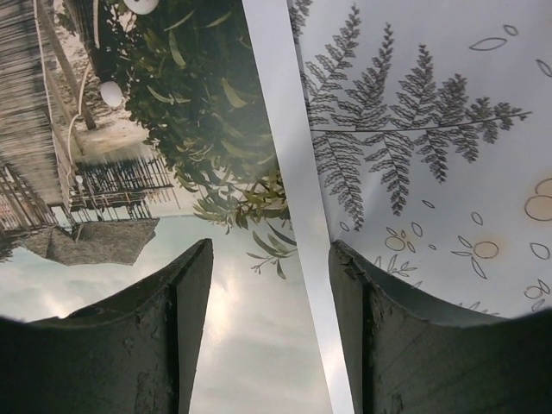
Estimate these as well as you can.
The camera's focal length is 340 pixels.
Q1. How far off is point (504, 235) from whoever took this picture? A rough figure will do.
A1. Around 13 cm.

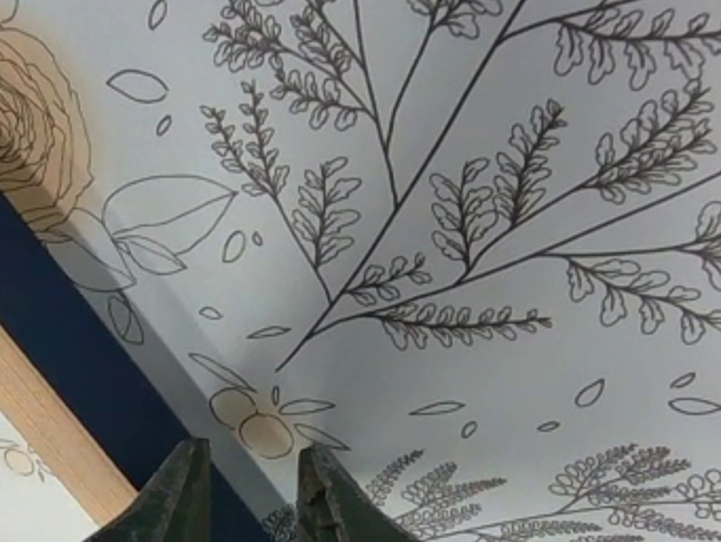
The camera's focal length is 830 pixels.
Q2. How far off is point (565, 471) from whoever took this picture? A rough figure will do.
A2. Around 14 cm.

